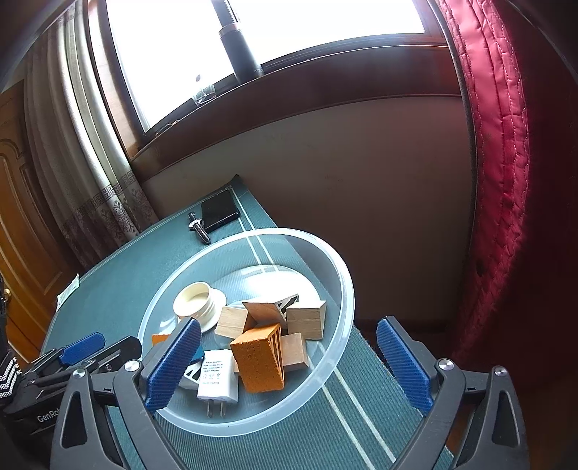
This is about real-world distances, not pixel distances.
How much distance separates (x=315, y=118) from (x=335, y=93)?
0.234 ft

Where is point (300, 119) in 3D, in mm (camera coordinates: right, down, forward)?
(20, -289, 415)

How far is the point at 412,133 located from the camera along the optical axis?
1.161ft

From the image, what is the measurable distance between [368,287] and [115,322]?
673mm

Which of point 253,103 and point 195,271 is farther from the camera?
point 253,103

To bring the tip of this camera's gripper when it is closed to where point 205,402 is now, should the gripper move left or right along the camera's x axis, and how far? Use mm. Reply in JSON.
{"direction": "left", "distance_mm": 70}

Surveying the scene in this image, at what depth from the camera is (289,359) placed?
15.2 cm

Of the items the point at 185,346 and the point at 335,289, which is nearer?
the point at 185,346

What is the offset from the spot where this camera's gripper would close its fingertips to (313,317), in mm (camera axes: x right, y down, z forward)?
(17, 14, 44)

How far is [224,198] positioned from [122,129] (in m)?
0.619

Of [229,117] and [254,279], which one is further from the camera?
[229,117]

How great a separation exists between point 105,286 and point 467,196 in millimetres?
866

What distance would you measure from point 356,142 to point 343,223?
0.210 m

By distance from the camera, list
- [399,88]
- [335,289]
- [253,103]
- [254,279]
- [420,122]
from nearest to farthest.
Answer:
1. [335,289]
2. [254,279]
3. [399,88]
4. [420,122]
5. [253,103]

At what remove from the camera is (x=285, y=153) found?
481 millimetres

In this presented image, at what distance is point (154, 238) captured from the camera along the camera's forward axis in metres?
0.469

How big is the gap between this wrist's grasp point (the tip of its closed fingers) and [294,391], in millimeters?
47

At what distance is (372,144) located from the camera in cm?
40.2

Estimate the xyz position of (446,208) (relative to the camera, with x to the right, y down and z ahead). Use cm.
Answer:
(36.5, -10.9, 42.2)

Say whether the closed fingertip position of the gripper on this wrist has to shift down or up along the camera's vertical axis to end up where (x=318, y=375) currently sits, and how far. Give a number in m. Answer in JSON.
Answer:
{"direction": "down", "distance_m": 0.036}

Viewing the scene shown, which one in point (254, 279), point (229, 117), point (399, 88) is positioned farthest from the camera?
point (229, 117)

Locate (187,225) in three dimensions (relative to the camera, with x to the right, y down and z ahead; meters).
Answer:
(-0.226, -0.063, 0.449)

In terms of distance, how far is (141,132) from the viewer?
24.67 inches

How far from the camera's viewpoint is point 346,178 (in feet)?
1.554

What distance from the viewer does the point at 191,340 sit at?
99 millimetres

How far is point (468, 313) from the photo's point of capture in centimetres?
34.6

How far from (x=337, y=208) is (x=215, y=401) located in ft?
1.602
